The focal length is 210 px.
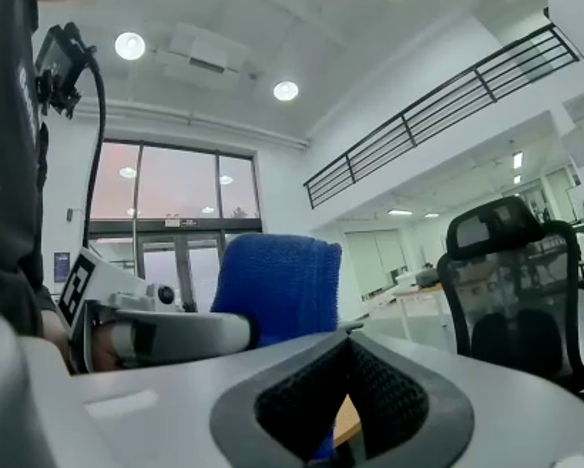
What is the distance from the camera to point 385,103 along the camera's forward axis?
11.769 feet

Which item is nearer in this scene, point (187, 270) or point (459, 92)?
point (459, 92)

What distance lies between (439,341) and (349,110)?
4881 millimetres

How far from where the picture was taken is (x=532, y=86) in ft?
4.346

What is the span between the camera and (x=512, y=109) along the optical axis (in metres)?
1.650

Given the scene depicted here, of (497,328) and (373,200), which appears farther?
(373,200)

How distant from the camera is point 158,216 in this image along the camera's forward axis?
4.128m

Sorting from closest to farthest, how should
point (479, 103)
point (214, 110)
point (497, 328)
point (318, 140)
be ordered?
point (497, 328)
point (479, 103)
point (214, 110)
point (318, 140)

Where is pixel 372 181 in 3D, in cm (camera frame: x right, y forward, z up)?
(153.3, 388.6, 102.4)

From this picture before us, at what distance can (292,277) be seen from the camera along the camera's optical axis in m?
0.131

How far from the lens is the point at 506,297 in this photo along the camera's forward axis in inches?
18.11

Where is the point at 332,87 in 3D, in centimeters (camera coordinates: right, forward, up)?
(80.5, 444.1, 347.4)

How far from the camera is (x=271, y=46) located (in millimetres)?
3470

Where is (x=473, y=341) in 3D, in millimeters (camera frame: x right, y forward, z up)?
(599, 527, -392)

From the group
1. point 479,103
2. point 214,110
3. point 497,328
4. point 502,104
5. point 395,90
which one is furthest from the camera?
point 214,110

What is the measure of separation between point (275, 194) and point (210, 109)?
2.471 metres

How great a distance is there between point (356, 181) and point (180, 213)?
367.6 centimetres

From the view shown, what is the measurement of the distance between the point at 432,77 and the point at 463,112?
94.7 cm

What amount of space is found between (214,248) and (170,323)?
465.0 cm

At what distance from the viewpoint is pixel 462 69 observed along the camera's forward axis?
2218 millimetres

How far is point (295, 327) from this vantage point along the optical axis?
0.399ft

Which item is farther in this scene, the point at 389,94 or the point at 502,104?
the point at 389,94

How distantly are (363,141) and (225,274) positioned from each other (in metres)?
4.633
